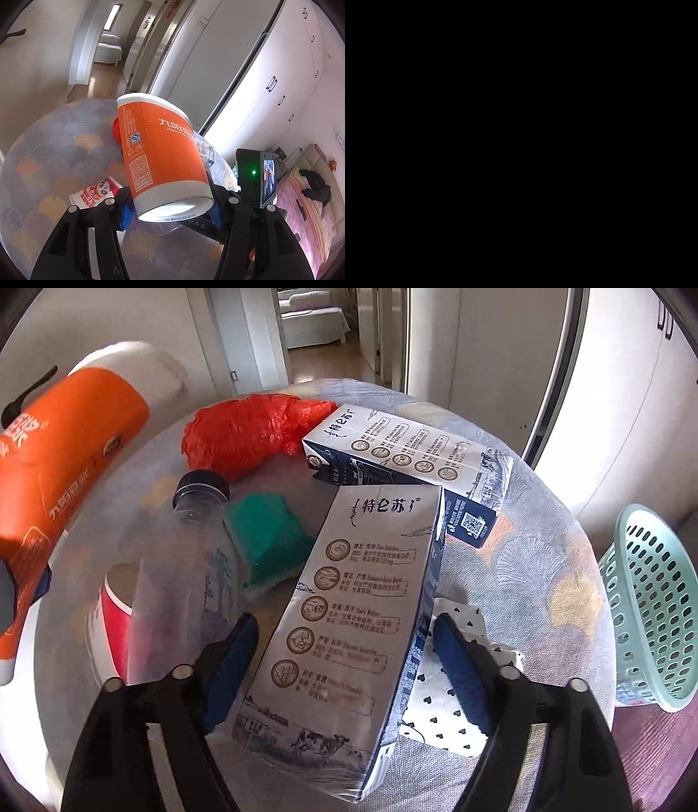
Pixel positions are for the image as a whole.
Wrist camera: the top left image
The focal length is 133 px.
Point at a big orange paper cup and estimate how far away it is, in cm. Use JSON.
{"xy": [159, 155], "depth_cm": 8.7}
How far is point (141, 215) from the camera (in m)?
0.077
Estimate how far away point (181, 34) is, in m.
0.787
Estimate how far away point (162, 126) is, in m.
0.100
